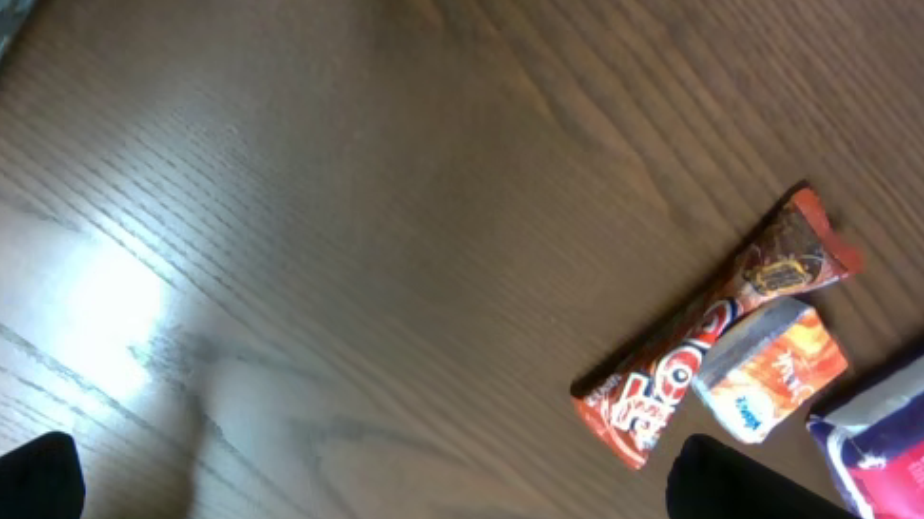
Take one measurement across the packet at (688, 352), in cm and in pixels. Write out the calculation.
Physical size: about 16.8 cm
Edge pixels: (596, 435), (829, 228)
Size in pixels = sqrt((829 - 596)^2 + (435 - 228)^2) = 312 px
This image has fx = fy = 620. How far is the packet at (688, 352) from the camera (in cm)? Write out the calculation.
Distance from the camera = focal length * physical size / size in pixels = 620 * 16.8 / 312 = 33.4 cm
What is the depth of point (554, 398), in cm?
36.3
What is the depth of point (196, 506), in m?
0.354
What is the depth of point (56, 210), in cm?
29.4
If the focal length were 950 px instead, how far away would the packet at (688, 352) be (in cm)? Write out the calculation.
Distance from the camera = focal length * physical size / size in pixels = 950 * 16.8 / 312 = 51.2 cm
